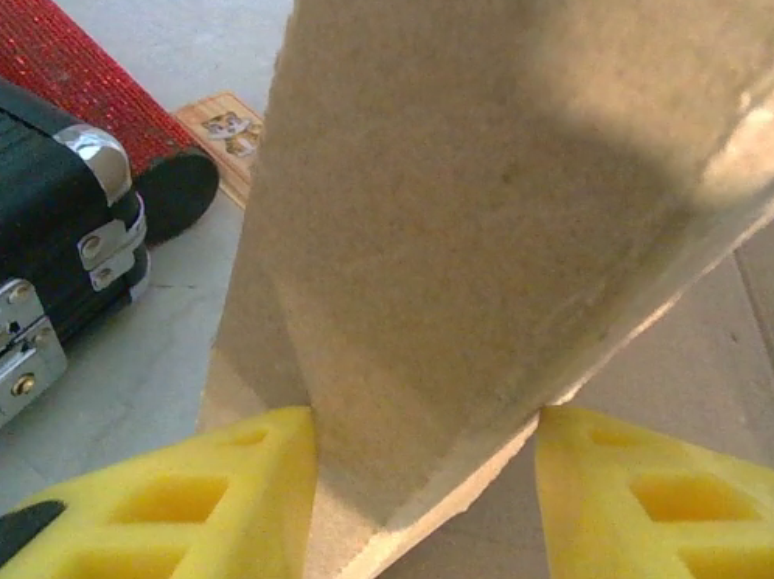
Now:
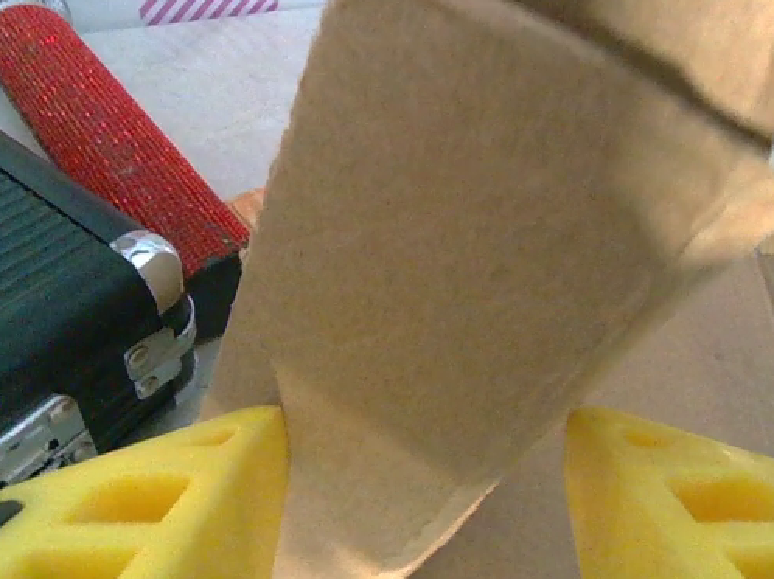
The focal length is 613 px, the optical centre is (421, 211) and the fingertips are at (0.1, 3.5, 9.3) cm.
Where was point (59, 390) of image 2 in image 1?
[16, 274]
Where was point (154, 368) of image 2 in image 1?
[107, 260]
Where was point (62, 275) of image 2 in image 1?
[8, 166]
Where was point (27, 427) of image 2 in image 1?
out of view
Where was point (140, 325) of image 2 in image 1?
[90, 215]
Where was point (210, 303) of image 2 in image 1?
[159, 201]
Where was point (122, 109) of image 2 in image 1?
[50, 18]
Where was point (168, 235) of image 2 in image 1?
[112, 134]
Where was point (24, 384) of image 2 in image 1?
out of view
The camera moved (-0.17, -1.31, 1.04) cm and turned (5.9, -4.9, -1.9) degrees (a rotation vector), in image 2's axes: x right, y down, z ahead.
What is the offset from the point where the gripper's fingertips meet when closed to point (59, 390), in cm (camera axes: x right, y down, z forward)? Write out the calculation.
Match in image 1: (16, 274)
Lens distortion: small
Corrected for the turn = (16, 274) rotated by (-5.9, 4.9, 1.9) degrees = (80, 322)
Parallax in y = 322 - 390 = -68 px
Pixels from centre = 322 - 211 = 111 px
Depth = (focal length * move down - pixels from centre * move ahead) / parallax = (613 * (-1.31) - 111 * 1.04) / (-68) = (-803.03 - 115.44) / (-68) = -918.47 / (-68) = 13.5 cm
Right of the camera = (x - centre x) * depth / focal length = (59 - 421) * 13.5 / 613 = -8.0 cm
Down from the camera = (y - centre y) * depth / focal length = (390 - 211) * 13.5 / 613 = 3.9 cm
Offset = (right, down, depth) - fingertips = (-8.0, 3.9, 13.5) - (0.1, 3.5, 9.3) = (-8.1, 0.4, 4.2) cm
If I closed now, would that point be between the fingertips? no
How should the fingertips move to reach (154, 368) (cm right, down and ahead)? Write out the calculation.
Match in image 1: (107, 260)
Lens distortion: small
Corrected for the turn = (107, 260) rotated by (-5.9, 4.9, 1.9) degrees = (165, 312)
Parallax in y = 312 - 368 = -56 px
Pixels from centre = 312 - 211 = 101 px
Depth = (focal length * move down - pixels from centre * move ahead) / parallax = (613 * (-1.31) - 101 * 1.04) / (-56) = (-803.03 - 105.04) / (-56) = -908.07 / (-56) = 16.2 cm
Right of the camera = (x - centre x) * depth / focal length = (154 - 421) * 16.2 / 613 = -7.1 cm
Down from the camera = (y - centre y) * depth / focal length = (368 - 211) * 16.2 / 613 = 4.1 cm
Offset = (right, down, depth) - fingertips = (-7.1, 4.1, 16.2) - (0.1, 3.5, 9.3) = (-7.2, 0.6, 6.9) cm
If I closed now, would that point be between the fingertips? no
